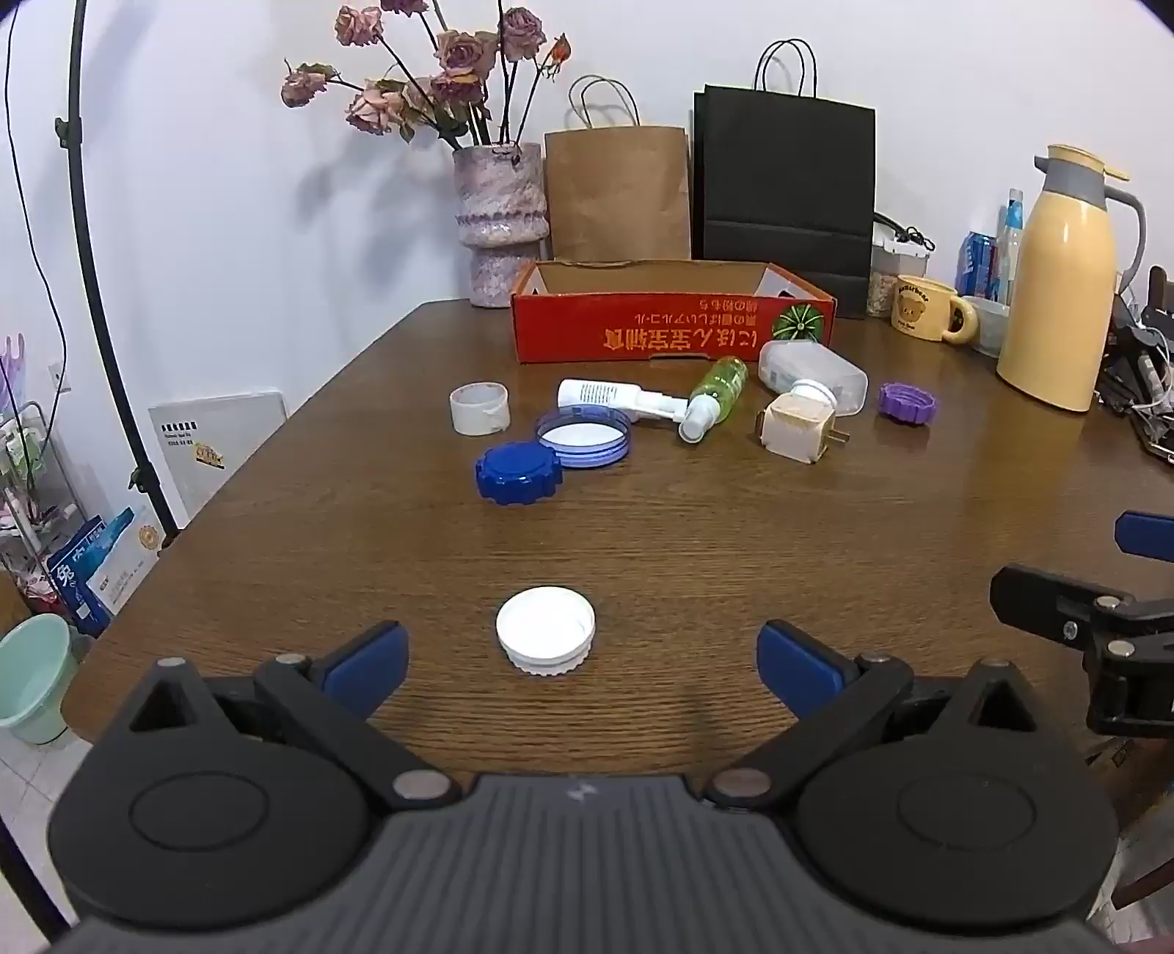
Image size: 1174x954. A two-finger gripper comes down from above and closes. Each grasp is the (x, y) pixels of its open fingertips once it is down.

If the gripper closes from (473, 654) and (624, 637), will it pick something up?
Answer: Yes

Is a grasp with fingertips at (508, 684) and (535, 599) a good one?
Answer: Yes

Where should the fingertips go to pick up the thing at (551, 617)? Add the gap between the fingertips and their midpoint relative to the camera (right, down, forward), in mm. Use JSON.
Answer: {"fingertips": [[477, 648], [619, 633]], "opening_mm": 62, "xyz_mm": [-16, 65, 231]}

